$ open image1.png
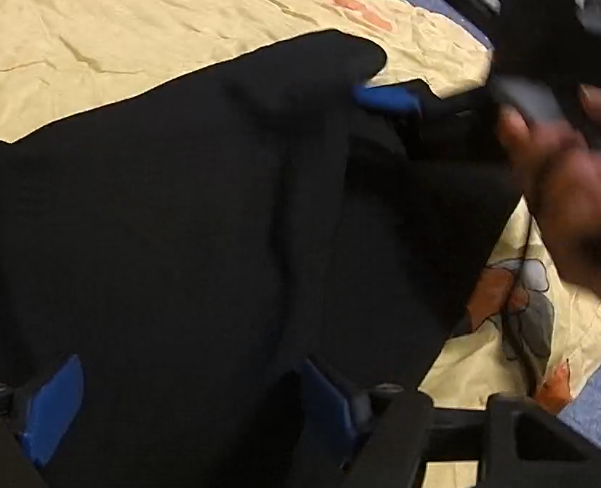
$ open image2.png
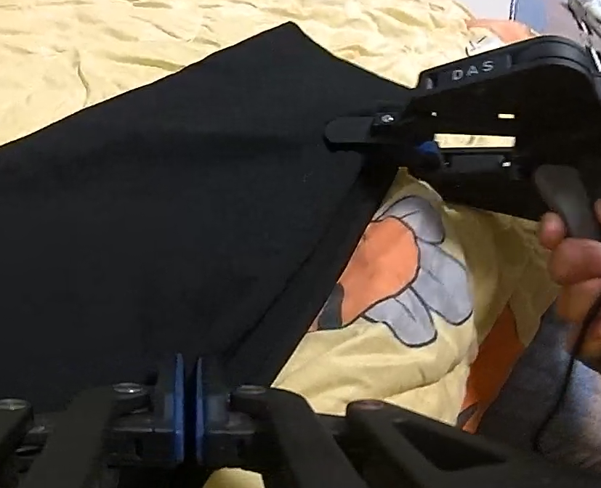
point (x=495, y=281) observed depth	10.4 in.
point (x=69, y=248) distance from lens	7.6 in.
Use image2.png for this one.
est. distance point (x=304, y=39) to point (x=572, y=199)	10.0 in.
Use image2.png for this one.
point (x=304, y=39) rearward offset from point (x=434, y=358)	8.0 in.
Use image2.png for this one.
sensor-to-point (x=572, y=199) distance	9.2 in.
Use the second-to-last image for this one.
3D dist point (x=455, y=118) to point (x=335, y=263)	4.5 in.
